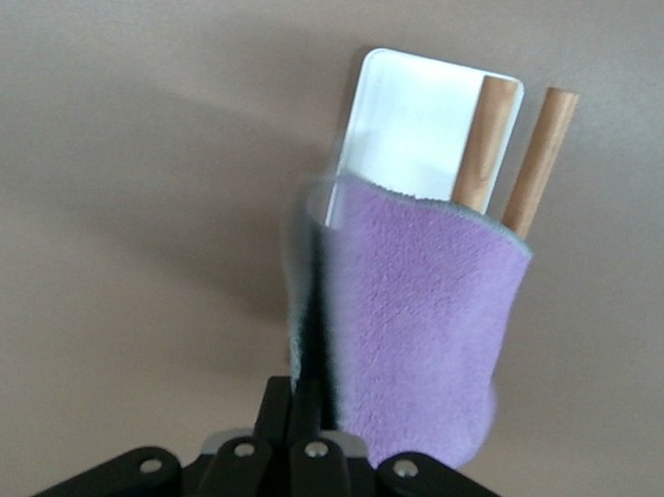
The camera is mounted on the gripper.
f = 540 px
From the camera's point of view, which is nearer: point (x=129, y=86) or point (x=506, y=396)?
Point (x=129, y=86)
Point (x=449, y=364) and point (x=589, y=424): distance? Round it. Say it as you would aloud.
Thirty-four centimetres
Camera-to-point (x=449, y=364) range? Round it. Say it as you would aloud.
Twenty centimetres
Looking at this photo, would you say point (x=250, y=291) is nearer to the camera than point (x=589, y=424)?
Yes
Depth estimate for point (x=268, y=158), please. Round it. Say it as you would aloud.
Thirty-five centimetres
Would point (x=575, y=287) be more than 80 centimetres from the camera in this shot?
No
how far point (x=575, y=287) from point (x=250, y=291)
Round it. Say it as you would aloud.
Twenty-five centimetres
